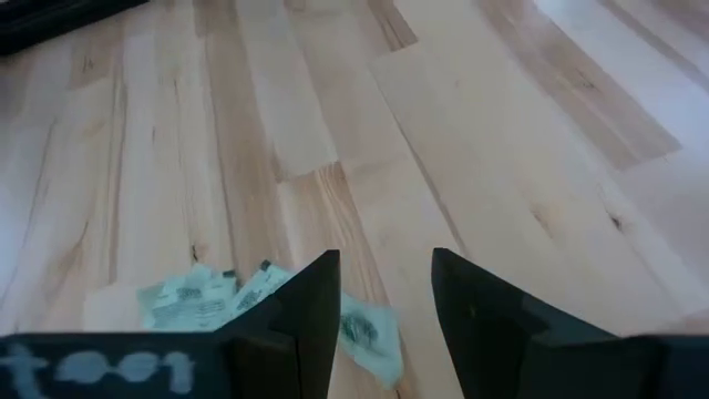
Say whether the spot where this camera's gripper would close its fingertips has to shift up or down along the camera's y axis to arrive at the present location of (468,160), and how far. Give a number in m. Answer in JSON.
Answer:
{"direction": "up", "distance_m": 0.045}

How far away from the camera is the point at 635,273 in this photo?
0.166m

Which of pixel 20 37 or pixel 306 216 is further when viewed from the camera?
pixel 20 37

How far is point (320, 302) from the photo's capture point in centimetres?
7.4

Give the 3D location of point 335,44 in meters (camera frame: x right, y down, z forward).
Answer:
(-0.018, -0.129, 0.292)

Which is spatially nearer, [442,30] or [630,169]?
[630,169]

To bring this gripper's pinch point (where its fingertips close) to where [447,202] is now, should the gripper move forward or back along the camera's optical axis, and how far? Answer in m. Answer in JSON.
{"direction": "forward", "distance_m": 0.094}

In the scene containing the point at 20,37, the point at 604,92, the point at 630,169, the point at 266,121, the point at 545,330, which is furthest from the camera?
the point at 20,37

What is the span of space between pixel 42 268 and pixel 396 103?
0.261m

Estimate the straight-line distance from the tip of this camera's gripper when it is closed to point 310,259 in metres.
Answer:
0.099

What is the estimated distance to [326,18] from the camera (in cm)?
31.2

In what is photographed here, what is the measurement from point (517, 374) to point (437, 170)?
0.532ft

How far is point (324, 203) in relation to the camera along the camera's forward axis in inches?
8.59

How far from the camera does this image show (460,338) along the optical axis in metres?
0.084

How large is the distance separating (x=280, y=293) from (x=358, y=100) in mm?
203

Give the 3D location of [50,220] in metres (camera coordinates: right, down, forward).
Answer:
(-0.222, 0.012, 0.257)

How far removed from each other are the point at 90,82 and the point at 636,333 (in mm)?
449

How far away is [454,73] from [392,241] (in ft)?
0.436

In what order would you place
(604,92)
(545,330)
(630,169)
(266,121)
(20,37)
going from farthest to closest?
1. (20,37)
2. (266,121)
3. (604,92)
4. (630,169)
5. (545,330)

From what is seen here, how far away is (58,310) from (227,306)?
0.399 feet

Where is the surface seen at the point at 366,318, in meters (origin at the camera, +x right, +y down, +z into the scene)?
(0.004, 0.056, 0.175)

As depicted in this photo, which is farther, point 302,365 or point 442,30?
point 442,30

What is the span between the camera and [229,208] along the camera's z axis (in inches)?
9.04

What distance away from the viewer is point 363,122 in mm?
244

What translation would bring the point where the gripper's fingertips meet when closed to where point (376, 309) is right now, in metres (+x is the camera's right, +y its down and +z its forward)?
(-0.001, 0.034, 0.069)

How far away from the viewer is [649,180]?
0.187 metres

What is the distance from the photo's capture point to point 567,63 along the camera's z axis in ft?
0.773
